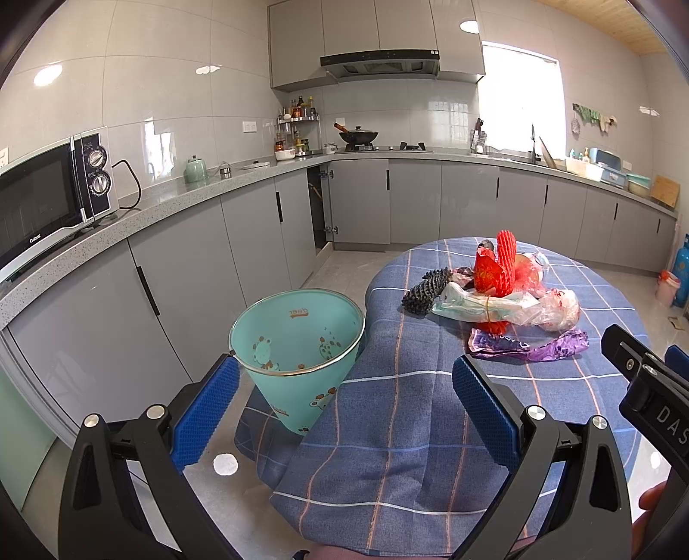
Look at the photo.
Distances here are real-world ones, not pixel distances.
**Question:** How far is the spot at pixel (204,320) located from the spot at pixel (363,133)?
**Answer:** About 68.3 in

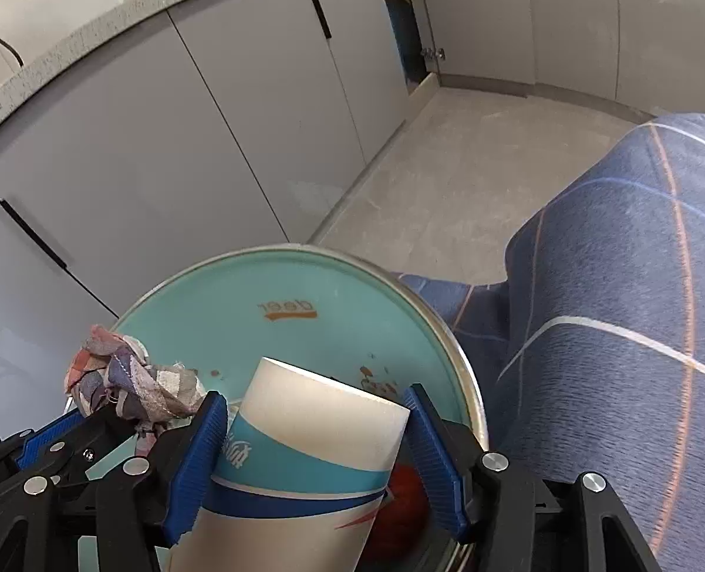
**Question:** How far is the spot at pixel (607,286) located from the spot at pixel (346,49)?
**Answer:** About 38.4 in

